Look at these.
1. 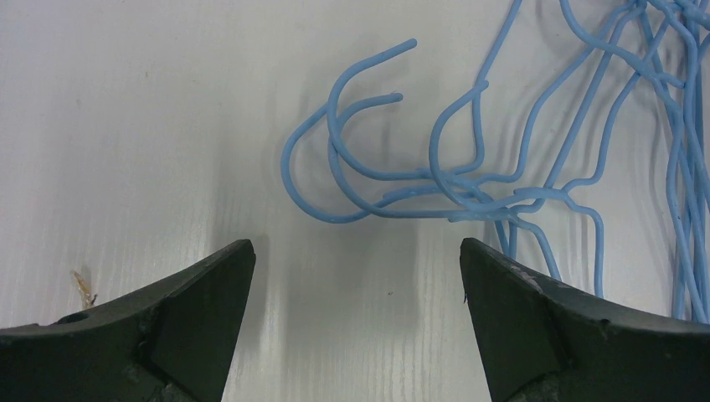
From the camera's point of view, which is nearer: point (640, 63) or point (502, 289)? point (502, 289)
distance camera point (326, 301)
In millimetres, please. 172
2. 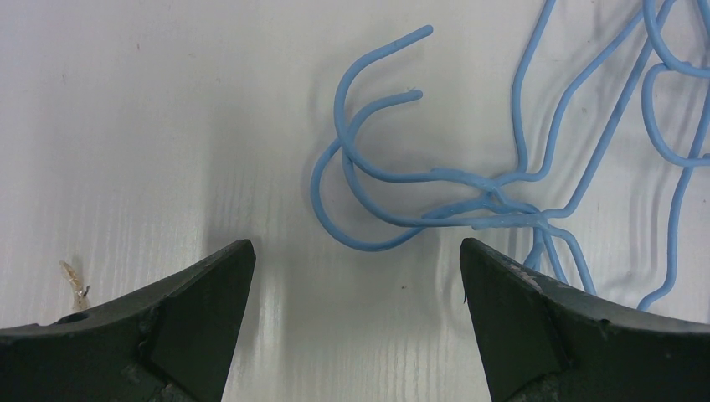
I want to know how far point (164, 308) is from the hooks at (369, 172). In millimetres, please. 103
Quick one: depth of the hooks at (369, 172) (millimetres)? 164
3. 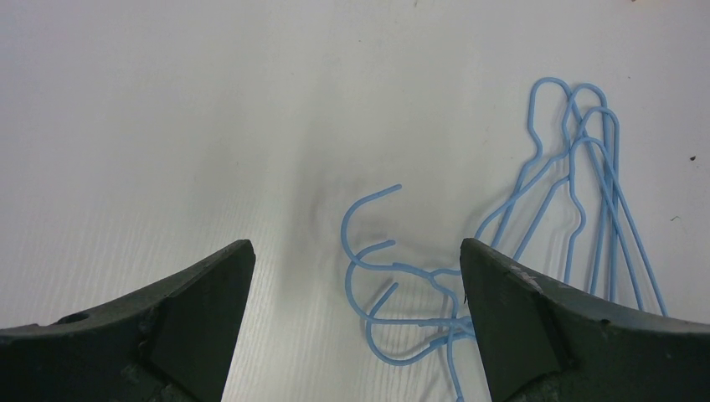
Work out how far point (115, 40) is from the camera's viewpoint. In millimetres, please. 271
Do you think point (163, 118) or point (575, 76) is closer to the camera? point (163, 118)
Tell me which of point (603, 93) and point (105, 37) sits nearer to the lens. point (105, 37)
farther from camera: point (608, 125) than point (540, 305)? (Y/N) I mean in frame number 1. Y
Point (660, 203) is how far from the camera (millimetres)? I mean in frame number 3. 318
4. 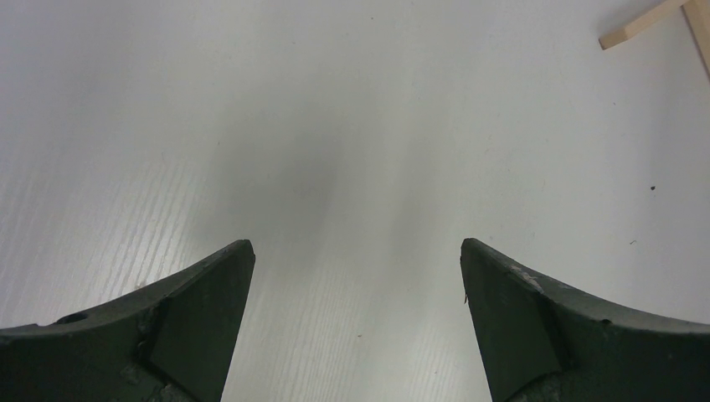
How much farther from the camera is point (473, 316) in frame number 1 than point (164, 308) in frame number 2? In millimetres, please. 53
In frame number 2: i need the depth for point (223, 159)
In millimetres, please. 155
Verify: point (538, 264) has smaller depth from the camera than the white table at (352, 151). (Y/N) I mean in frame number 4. N
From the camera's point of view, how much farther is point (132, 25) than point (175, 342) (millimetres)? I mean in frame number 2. 69
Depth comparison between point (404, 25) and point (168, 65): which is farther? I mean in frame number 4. point (404, 25)
